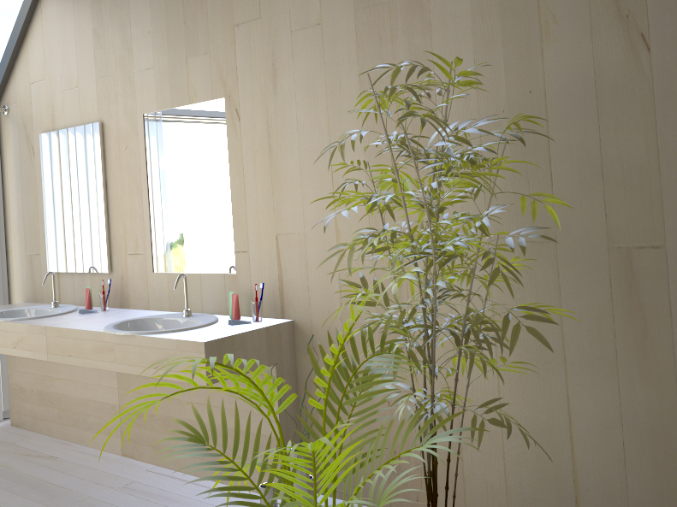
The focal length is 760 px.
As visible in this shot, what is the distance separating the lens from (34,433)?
4761 mm

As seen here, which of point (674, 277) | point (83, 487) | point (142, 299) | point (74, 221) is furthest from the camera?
point (74, 221)

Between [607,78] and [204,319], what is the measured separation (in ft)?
6.90

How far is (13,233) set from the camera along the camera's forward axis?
16.5 ft

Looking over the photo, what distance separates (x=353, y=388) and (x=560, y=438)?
44.0 inches

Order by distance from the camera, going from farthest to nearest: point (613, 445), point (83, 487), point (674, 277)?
point (83, 487) > point (613, 445) > point (674, 277)

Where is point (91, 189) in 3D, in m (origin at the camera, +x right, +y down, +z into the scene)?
(-1.44, -0.37, 4.39)

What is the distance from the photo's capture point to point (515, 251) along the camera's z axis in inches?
109

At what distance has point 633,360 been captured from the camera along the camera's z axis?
8.36ft

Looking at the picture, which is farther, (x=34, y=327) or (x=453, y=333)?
(x=34, y=327)

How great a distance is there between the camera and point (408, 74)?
7.59ft

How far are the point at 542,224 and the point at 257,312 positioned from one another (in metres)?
1.40

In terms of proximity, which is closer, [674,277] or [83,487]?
[674,277]

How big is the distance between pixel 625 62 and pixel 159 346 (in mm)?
2154

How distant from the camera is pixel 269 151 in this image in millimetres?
3496

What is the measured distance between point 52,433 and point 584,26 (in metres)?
3.81

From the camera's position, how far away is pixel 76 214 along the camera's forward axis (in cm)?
451

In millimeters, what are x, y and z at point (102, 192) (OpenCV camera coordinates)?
(-1356, -349, 4326)

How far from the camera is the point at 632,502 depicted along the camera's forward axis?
261 cm

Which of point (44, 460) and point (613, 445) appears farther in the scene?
point (44, 460)

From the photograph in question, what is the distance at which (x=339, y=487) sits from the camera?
11.2 ft

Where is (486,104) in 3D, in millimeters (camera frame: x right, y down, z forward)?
(550, -552, 2776)

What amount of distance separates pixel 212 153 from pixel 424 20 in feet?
4.43
